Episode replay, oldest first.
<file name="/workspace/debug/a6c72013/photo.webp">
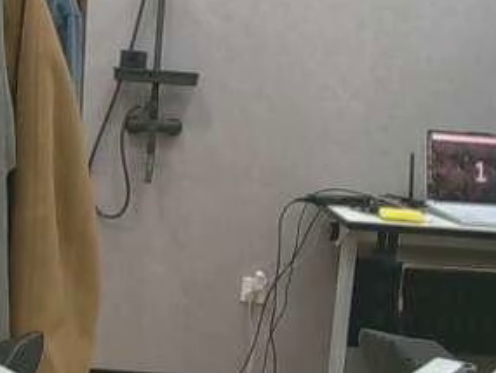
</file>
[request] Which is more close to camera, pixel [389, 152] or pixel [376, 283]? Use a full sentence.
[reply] Pixel [389, 152] and pixel [376, 283] differ in depth, and the closer of them is pixel [376, 283].
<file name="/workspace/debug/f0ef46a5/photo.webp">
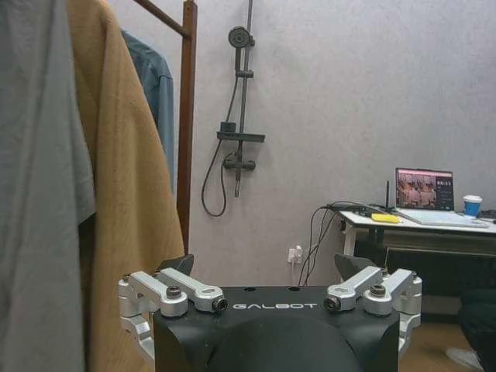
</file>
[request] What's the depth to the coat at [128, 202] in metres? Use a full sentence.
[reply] The depth at the coat at [128, 202] is 0.42 metres.
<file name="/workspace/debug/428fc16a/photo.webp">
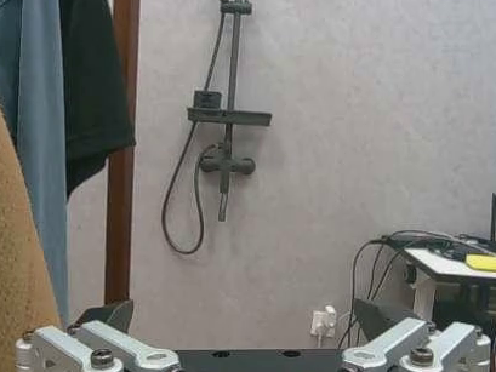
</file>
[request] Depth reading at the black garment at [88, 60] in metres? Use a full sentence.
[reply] The black garment at [88, 60] has a depth from the camera of 0.47 metres.
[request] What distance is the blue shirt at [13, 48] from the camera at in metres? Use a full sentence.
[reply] The blue shirt at [13, 48] lies at roughly 0.38 metres from the camera.
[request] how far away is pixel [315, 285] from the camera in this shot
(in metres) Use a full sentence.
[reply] Pixel [315, 285] is at a depth of 1.73 metres.
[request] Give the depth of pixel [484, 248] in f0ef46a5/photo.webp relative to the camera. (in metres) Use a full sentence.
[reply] Pixel [484, 248] in f0ef46a5/photo.webp is at a depth of 1.46 metres.
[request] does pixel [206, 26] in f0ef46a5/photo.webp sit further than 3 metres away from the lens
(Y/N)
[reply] N
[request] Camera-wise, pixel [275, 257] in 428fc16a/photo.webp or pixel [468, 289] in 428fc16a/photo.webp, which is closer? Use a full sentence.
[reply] Checking pixel [275, 257] in 428fc16a/photo.webp against pixel [468, 289] in 428fc16a/photo.webp, the one with less depth is pixel [468, 289] in 428fc16a/photo.webp.
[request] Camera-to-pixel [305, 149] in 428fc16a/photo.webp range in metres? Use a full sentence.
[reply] The range from the camera to pixel [305, 149] in 428fc16a/photo.webp is 1.69 metres.
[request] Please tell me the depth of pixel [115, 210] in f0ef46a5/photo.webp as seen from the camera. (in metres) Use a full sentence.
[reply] Pixel [115, 210] in f0ef46a5/photo.webp lies at roughly 0.40 metres from the camera.
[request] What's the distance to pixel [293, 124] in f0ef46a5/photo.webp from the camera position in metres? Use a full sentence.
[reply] The estimated depth of pixel [293, 124] in f0ef46a5/photo.webp from the camera is 1.84 metres.
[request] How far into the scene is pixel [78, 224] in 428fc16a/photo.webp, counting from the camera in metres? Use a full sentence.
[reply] From where the picture was taken, pixel [78, 224] in 428fc16a/photo.webp is about 1.69 metres away.
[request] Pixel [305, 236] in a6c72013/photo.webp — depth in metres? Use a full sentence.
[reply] The depth of pixel [305, 236] in a6c72013/photo.webp is 2.42 metres.
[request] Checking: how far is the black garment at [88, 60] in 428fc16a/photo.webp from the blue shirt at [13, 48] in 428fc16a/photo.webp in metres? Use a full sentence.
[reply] The black garment at [88, 60] in 428fc16a/photo.webp and the blue shirt at [13, 48] in 428fc16a/photo.webp are 0.10 metres apart.
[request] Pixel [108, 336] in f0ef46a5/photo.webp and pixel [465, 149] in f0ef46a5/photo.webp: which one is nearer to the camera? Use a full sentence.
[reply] Comparing how far pixel [108, 336] in f0ef46a5/photo.webp and pixel [465, 149] in f0ef46a5/photo.webp are from the camera, the nearer is pixel [108, 336] in f0ef46a5/photo.webp.
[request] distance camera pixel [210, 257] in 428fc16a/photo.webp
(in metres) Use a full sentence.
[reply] The camera is separated from pixel [210, 257] in 428fc16a/photo.webp by 1.72 metres.
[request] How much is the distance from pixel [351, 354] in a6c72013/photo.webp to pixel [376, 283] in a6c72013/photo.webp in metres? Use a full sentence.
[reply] The distance of pixel [351, 354] in a6c72013/photo.webp from pixel [376, 283] in a6c72013/photo.webp is about 0.37 metres.
